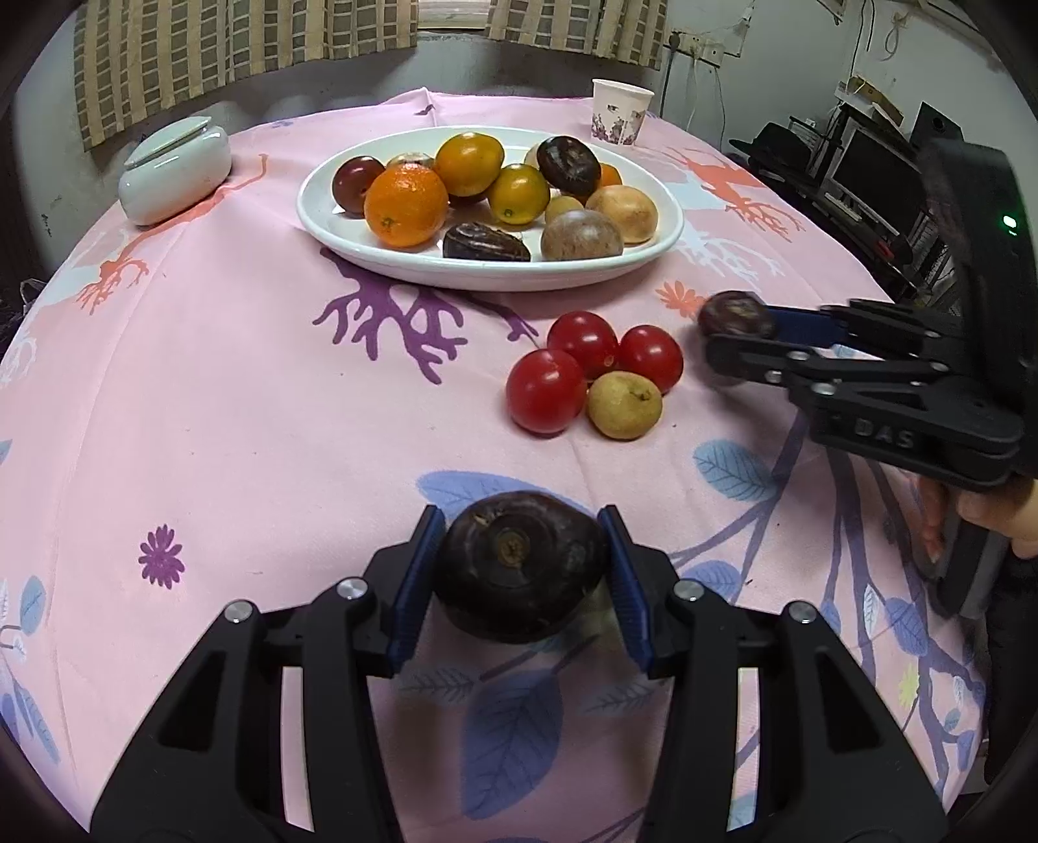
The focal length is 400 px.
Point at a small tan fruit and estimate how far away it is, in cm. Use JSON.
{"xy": [625, 402], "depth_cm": 13.8}
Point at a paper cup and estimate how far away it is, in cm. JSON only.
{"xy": [617, 109], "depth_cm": 33.3}
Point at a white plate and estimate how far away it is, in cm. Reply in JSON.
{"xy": [423, 264], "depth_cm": 15.1}
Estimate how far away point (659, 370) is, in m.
0.154
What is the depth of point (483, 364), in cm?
16.6
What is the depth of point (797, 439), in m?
0.164
